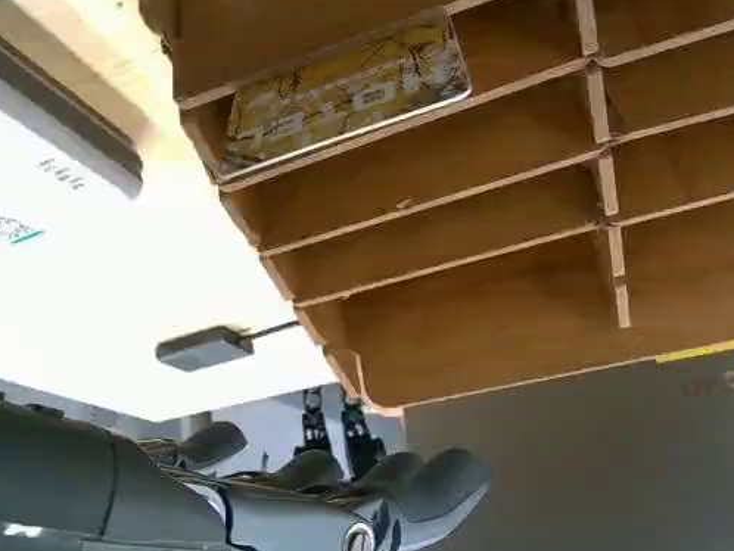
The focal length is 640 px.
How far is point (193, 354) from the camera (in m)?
0.54
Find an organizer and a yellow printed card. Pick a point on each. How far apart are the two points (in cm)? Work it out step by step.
Organizer: at (634, 199), depth ~ 18.5 cm
Yellow printed card: at (345, 92), depth ~ 13.7 cm
Difference in the image plane ~ 8.8 cm
Depth difference = 18.5 - 13.7 = 4.8 cm
Distance = sqrt(difference in the image plane**2 + depth difference**2) = sqrt(8.8**2 + 4.8**2) = 10.0 cm
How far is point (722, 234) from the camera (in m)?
0.22
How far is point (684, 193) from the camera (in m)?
0.18
